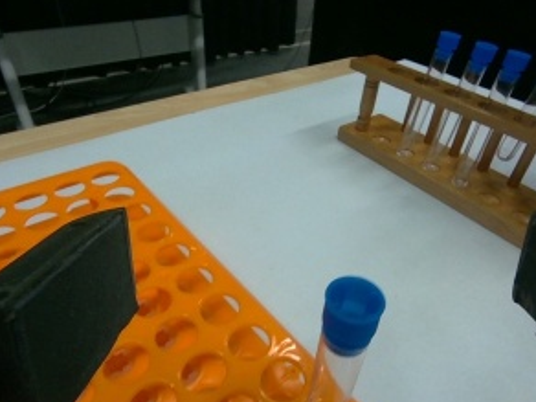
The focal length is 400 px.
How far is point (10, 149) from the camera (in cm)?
40.3
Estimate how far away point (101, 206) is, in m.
0.24
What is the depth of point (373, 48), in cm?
131.7
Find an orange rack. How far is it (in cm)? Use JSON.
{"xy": [206, 366], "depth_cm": 16.9}
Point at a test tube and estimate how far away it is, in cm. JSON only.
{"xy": [355, 303], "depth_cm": 10.7}
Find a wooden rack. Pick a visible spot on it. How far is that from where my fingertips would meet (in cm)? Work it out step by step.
Where the fingertips would meet: pixel (320, 236), depth ≈ 11.4 cm
Wooden rack: pixel (498, 202), depth ≈ 33.1 cm
Ahead = object depth - fingertip depth = 33.1 - 11.4 = 21.7 cm
Right of the fingertips ≈ 16.7 cm
Down from the fingertips ≈ -1.4 cm
Distance = √(ahead² + right² + down²) = √(21.7² + 16.7² + (-1.4)²) = 27.4 cm
